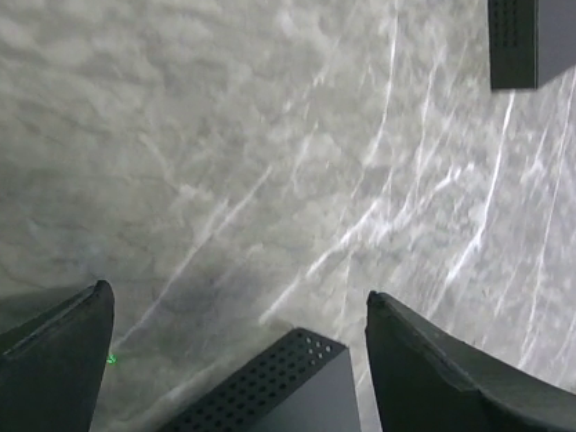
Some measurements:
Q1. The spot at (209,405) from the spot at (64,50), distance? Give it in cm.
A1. It's about 11.9 centimeters.

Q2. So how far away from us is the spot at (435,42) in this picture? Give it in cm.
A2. Somewhere near 25.9 centimeters.

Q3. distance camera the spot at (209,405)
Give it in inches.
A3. About 7.1 inches from the camera.

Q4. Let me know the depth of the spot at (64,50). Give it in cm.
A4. Somewhere near 13.5 centimeters.

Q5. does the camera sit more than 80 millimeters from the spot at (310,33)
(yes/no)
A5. Yes.

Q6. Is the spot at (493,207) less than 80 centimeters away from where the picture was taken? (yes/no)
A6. Yes.

